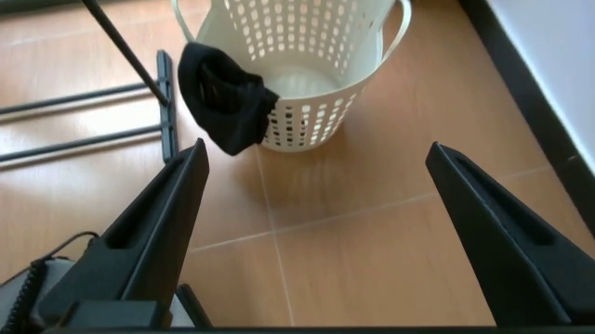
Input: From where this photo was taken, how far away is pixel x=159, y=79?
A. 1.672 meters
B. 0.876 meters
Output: B.
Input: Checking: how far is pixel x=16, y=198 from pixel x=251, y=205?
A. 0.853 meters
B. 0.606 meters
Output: B.
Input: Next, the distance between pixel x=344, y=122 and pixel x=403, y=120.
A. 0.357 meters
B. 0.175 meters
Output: B.
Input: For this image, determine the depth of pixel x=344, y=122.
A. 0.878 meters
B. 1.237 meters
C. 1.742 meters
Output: A.
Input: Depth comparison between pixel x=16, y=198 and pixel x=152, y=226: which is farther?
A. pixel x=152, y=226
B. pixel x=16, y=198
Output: B.
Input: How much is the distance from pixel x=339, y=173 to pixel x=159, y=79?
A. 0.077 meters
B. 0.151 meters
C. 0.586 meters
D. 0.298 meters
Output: C.
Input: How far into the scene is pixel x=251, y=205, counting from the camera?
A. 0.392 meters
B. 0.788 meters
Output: B.
